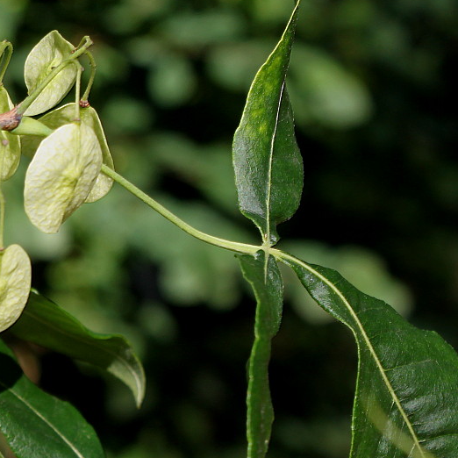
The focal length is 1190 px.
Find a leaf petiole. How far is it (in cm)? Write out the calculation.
Position in the image: (179, 220)
Edges: (100, 171), (253, 254)
Size in the image = √((253 − 100)² + (254 − 171)²) = 174 px
True size ≈ 3.9 cm
Depth = focal length × true size / size in the image = 1190 × 3.9 / 174 = 26.7 cm
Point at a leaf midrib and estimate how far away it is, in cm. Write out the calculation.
Position in the image: (366, 343)
Edges: (282, 252), (424, 454)
Size in the image = √((424 − 282)² + (454 − 252)²) = 247 px
True size ≈ 5.4 cm
Depth = focal length × true size / size in the image = 1190 × 5.4 / 247 = 26.0 cm
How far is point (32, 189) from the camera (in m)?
0.249
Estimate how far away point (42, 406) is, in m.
0.308
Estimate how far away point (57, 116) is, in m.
0.270
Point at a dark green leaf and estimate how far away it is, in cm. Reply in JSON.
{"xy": [271, 134], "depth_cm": 28.3}
